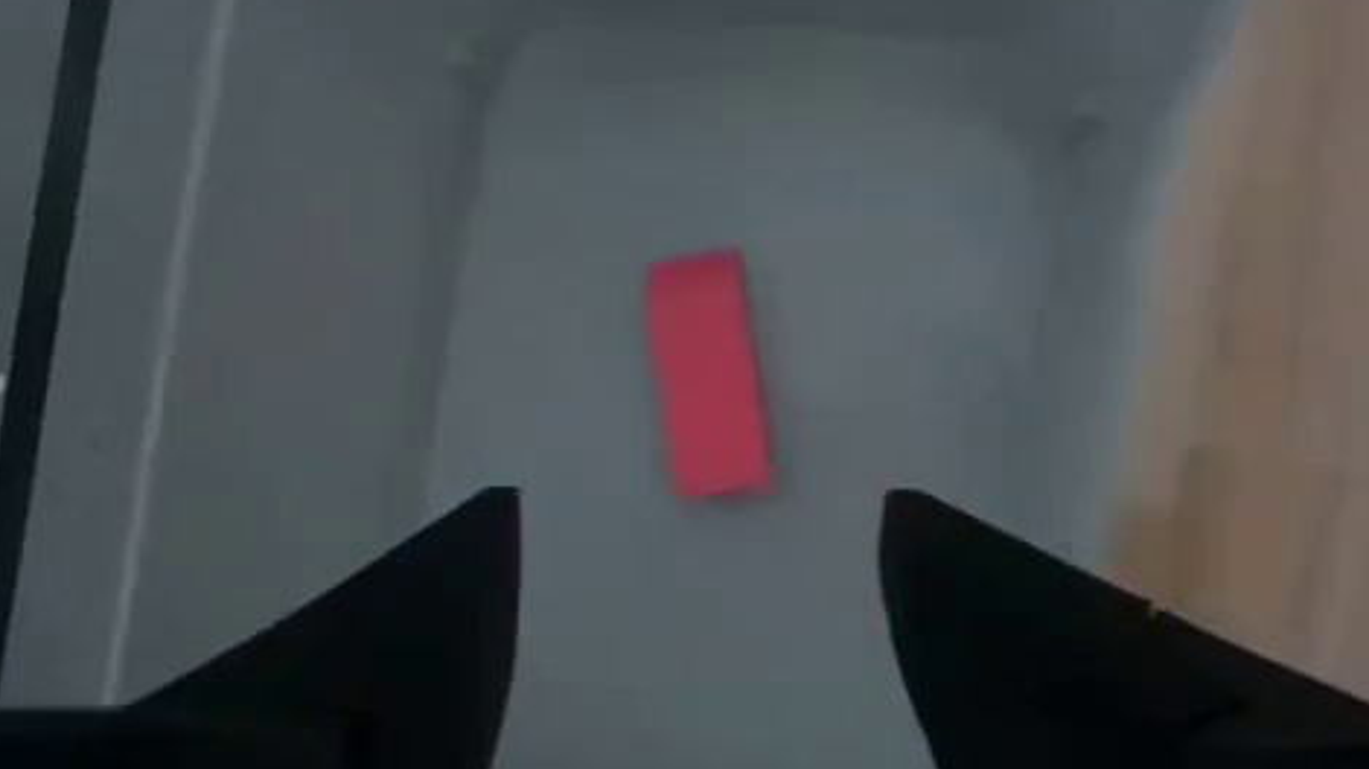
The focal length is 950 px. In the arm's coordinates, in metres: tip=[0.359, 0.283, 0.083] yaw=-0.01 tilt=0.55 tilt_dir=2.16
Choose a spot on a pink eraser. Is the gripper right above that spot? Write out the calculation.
Pink eraser: pixel (717, 444)
Going straight down, the gripper lands at: (826, 509)
Error right in the picture ~ -0.019 m
Error up in the picture ~ 0.013 m
Picture right, in the arm's axes = (cos(yaw), sin(yaw)) = (cos(-0.01), sin(-0.01)) = (1.000, -0.010)
Picture up, in the arm's axes = (-sin(yaw), cos(yaw)) = (0.010, 1.000)
Move = error right * picture right + error up * picture up = -0.019 * (1.000, -0.010) + 0.013 * (0.010, 1.000) = (-0.019, 0.013) m
Goal = tip + move = (0.359, 0.283) + (-0.019, 0.013) = (0.340, 0.296) m
Length of the move = sqrt((-0.019)**2 + 0.013**2) = 0.023 m
Lined up (within 0.02 m)? 0.023 >= 0.02, so no
